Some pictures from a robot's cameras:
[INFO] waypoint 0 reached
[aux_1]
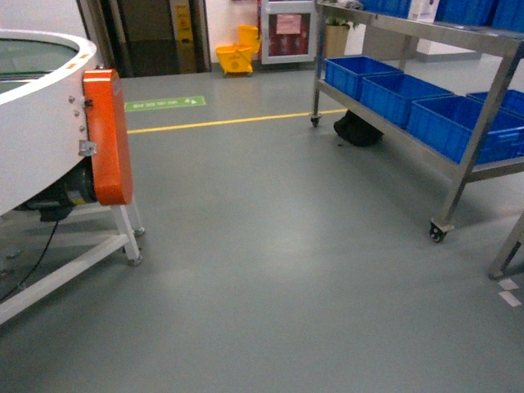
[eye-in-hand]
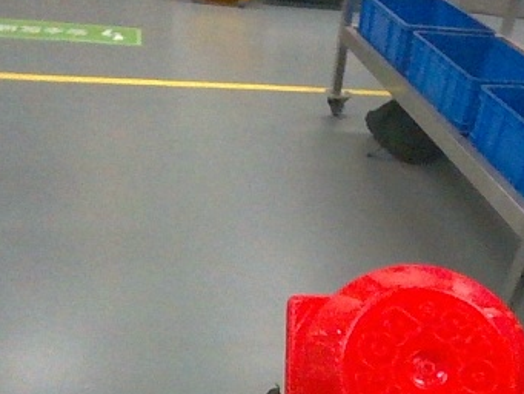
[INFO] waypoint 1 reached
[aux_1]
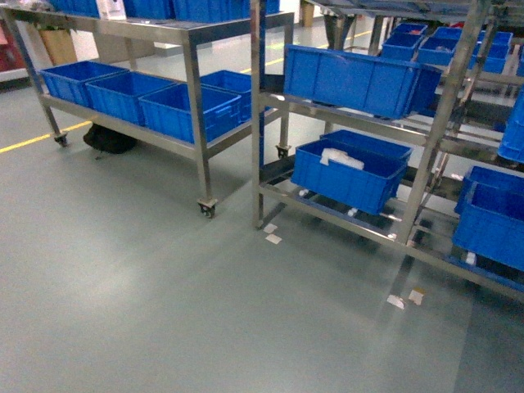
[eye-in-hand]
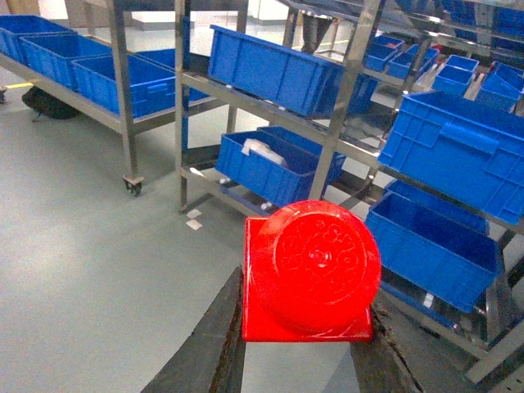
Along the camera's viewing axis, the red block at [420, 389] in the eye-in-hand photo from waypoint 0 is 65 mm out.
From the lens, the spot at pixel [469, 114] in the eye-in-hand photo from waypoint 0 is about 1735 mm away.
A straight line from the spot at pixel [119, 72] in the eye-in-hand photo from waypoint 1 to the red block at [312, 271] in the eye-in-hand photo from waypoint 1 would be 1482 mm long.
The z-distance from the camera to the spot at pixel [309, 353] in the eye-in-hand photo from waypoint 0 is 74 mm.
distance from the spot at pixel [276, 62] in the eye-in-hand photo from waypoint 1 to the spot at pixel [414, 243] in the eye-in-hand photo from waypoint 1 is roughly 742 mm
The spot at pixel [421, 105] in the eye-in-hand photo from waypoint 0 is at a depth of 1937 mm.
